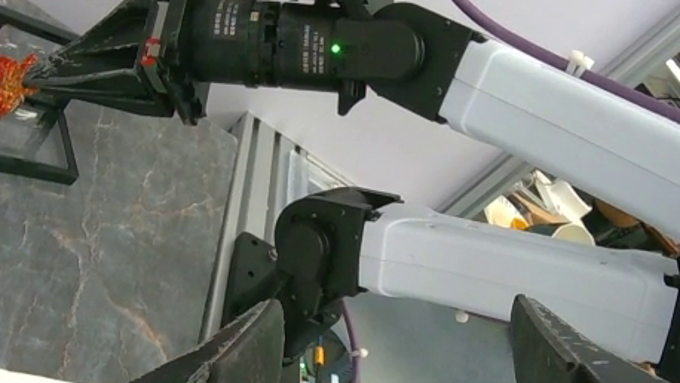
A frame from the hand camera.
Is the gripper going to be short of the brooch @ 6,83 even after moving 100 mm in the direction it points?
yes
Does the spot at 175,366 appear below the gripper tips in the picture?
yes
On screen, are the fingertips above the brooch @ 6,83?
no
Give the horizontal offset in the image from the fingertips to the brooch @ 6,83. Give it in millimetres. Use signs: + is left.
253
